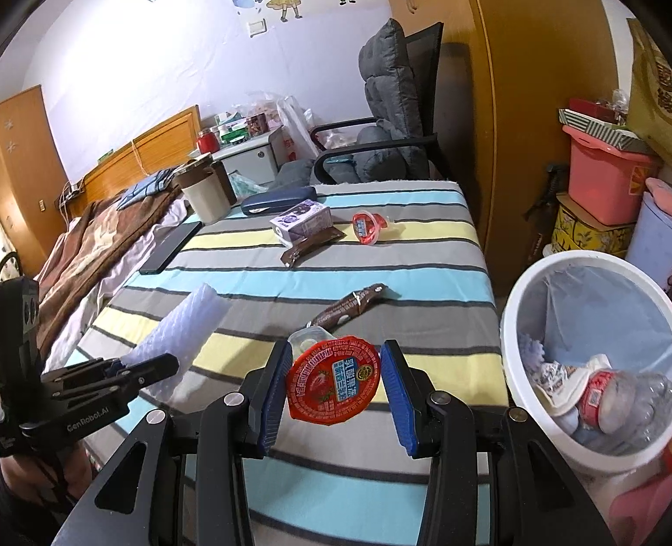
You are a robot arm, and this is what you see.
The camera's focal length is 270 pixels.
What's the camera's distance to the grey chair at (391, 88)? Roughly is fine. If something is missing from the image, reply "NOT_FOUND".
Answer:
Roughly 18 inches.
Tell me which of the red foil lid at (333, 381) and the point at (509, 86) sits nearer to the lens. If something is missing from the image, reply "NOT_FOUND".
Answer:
I'd say the red foil lid at (333, 381).
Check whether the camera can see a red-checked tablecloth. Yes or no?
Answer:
no
